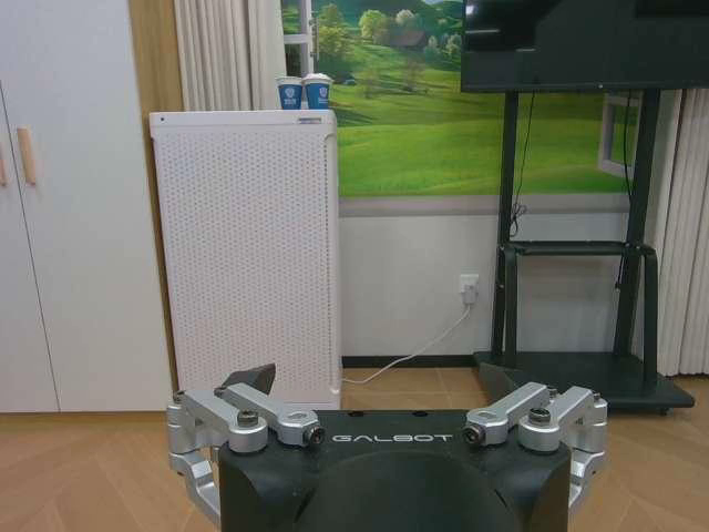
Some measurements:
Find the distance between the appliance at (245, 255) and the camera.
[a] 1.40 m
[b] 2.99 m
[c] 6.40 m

[a] 1.40 m

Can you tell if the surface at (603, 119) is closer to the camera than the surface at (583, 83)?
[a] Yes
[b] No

[b] No

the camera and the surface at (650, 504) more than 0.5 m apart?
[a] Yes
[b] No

[a] Yes

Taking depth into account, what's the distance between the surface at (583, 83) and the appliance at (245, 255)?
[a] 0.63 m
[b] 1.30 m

[b] 1.30 m

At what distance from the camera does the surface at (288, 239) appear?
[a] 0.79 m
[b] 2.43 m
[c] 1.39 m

[c] 1.39 m

